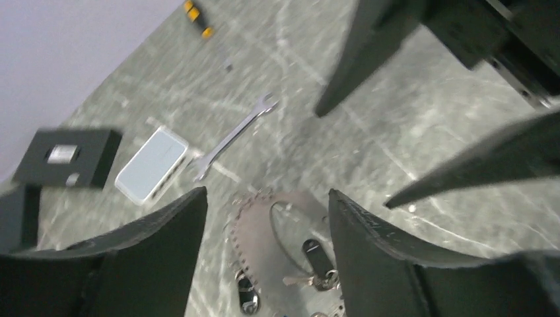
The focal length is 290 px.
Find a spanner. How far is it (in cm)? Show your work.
Location: (265, 105)
Opposite edges: (198, 169), (270, 96)
Size in the image = sqrt((270 - 198)^2 + (169 - 96)^2) = 103 px
True size ≈ 15.2 cm
Distance = focal length * true size / size in the image = 290 * 15.2 / 103 = 42.8 cm
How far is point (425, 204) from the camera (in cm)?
31.9
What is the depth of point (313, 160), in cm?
37.3
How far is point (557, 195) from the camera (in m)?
0.294
